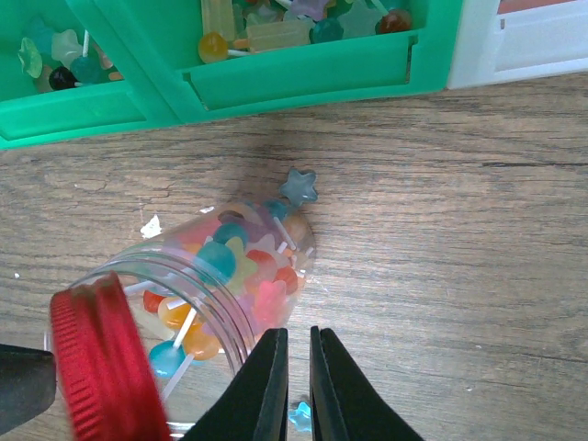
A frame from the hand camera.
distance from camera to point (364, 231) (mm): 199
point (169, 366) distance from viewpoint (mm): 136
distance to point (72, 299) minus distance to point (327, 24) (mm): -79
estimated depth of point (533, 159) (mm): 173
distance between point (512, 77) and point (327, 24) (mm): 84
